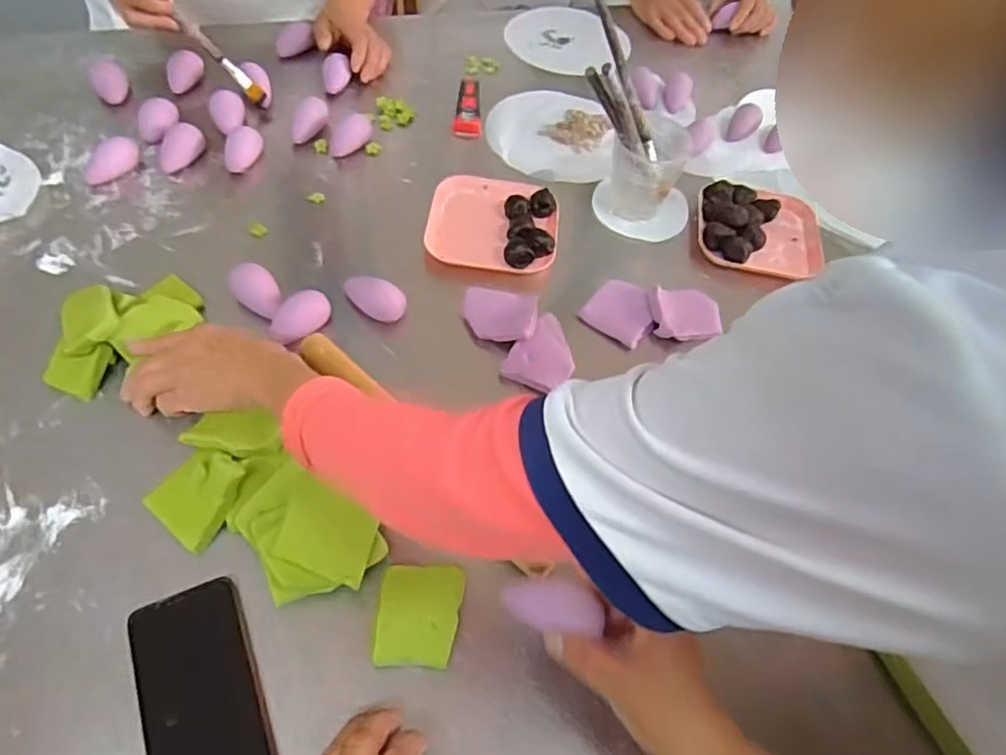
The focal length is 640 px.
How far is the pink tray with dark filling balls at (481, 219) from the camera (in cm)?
73.2
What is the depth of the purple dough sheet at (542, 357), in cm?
63.7
